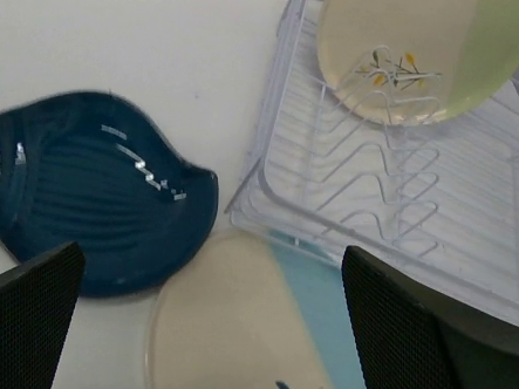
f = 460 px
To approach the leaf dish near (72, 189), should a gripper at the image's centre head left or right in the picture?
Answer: left
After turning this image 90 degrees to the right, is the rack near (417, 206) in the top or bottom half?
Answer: bottom
